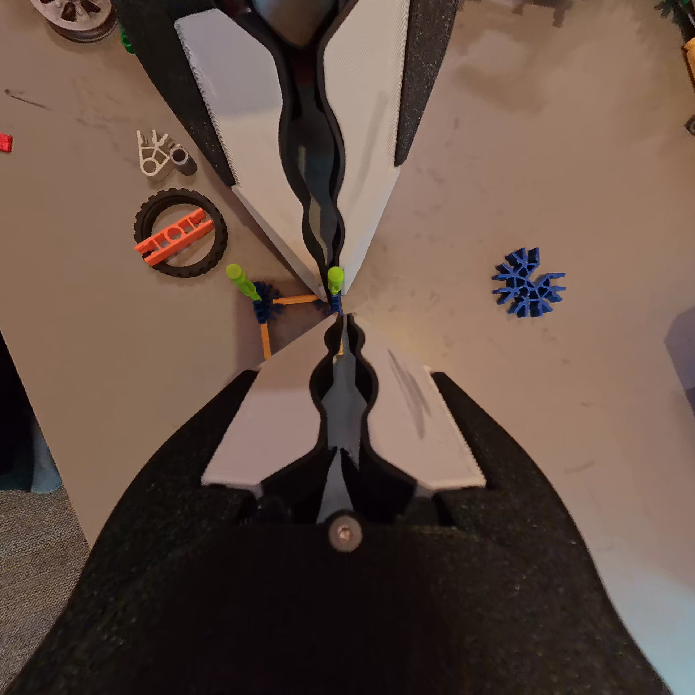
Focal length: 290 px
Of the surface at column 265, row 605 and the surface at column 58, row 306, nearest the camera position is the surface at column 265, row 605.
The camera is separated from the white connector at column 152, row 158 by 148 mm.
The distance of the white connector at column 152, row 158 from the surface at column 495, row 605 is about 209 mm.
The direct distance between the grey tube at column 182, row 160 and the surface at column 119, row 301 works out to 79 mm.
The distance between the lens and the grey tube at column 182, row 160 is 146 mm.
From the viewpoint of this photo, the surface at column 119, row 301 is 154 mm away.
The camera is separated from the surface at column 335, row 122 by 98 mm.
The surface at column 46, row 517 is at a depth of 835 mm.
